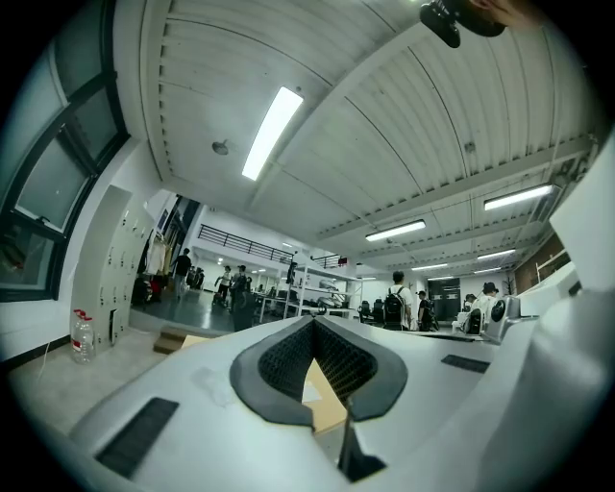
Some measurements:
Input: Tell me the distance between the camera and the point at 236,207. Report lengths in m. Answer in JSON.
Output: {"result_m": 2.70}
Input: What's the camera depth reading for the point at 389,199? Report lengths in m. Answer in JSON.
Output: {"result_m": 2.11}
Input: How far away from the viewer does the point at 366,148 sit? Report lengths in m. Answer in JSON.
Output: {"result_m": 1.40}
Input: Depth of the point at 401,251 from the viewer? Report lengths in m. Answer in JSON.
Output: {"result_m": 3.76}
Input: Distance, the point at 236,207 to the point at 185,161? Report lengths in m. Answer in JSON.
Output: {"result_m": 1.25}
Input: Is it the case that the point at 185,161 is closer to the camera than the point at 193,219? Answer in JSON.
Output: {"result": true}
